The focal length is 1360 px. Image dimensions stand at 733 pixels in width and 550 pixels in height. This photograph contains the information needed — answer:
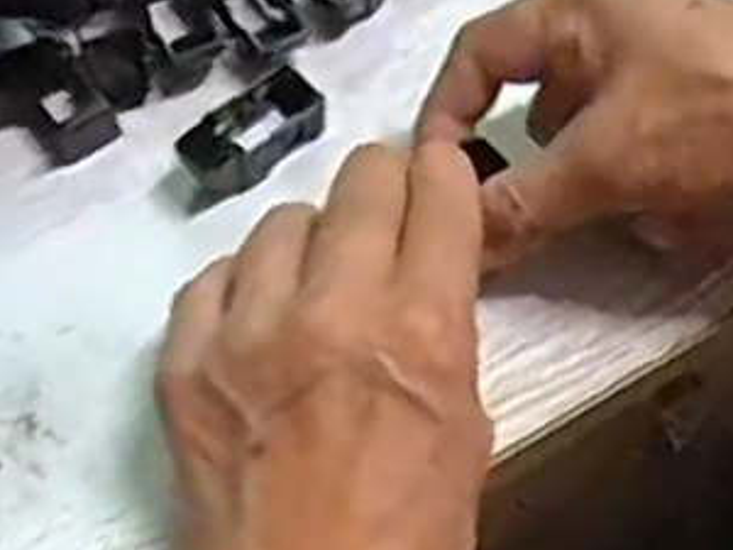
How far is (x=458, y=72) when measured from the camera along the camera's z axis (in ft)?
1.352

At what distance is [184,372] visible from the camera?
14.09 inches

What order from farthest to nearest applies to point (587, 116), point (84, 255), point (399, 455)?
point (84, 255), point (587, 116), point (399, 455)

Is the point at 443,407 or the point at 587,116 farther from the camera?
the point at 587,116

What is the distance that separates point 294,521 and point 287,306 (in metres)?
0.056

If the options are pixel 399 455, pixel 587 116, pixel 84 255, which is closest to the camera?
pixel 399 455

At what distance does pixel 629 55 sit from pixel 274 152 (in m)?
0.126

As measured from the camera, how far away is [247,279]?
378 millimetres

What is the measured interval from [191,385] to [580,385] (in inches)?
4.75

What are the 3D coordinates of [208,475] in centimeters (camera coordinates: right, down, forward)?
(-4.1, 5.1, 35.1)

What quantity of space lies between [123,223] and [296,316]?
11.0cm

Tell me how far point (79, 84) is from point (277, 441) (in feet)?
0.555

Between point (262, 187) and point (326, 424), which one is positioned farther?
point (262, 187)

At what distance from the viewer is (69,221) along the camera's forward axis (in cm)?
44.0

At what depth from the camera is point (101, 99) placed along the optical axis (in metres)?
0.455

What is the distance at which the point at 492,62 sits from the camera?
15.89 inches

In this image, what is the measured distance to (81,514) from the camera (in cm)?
39.0

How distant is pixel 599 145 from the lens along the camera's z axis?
14.79 inches

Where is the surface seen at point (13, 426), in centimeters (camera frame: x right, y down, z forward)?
(-10.5, 4.5, 40.4)

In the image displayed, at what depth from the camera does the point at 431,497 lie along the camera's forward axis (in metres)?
0.341

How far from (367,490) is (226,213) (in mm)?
131

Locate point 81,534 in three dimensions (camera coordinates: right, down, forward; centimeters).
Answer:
(-8.1, 7.3, 38.7)
